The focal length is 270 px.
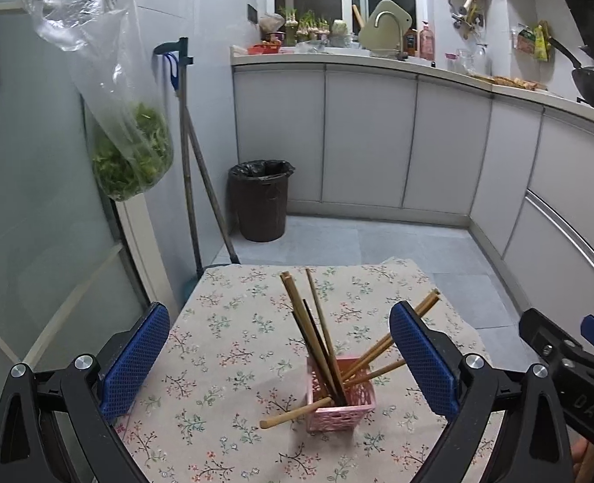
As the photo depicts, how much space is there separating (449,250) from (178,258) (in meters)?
1.139

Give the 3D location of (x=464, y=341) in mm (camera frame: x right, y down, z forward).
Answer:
(320, 191, 420)

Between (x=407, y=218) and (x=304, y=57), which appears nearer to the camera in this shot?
(x=304, y=57)

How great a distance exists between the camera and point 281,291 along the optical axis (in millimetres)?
536

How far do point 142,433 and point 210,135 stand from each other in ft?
3.041

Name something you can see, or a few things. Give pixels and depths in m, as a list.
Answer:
- dark bin [260, 200]: 1.059 m
- floral tablecloth [214, 339]: 0.440 m
- pink perforated holder [340, 396]: 0.303 m

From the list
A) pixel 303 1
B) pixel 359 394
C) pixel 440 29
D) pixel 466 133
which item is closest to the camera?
pixel 359 394

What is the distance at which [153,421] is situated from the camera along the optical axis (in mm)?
294

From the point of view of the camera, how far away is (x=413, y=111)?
100.8cm

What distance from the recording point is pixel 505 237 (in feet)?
2.948

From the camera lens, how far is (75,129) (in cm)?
24.5

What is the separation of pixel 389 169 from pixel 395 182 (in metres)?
0.072

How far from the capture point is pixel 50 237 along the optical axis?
0.747ft

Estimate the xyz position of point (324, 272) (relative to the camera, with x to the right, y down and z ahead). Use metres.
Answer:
(0.060, 0.066, 0.579)

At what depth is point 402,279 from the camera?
1.844ft

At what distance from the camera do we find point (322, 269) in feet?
1.919

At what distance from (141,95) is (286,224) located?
109.3 centimetres

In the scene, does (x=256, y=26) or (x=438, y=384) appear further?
(x=256, y=26)
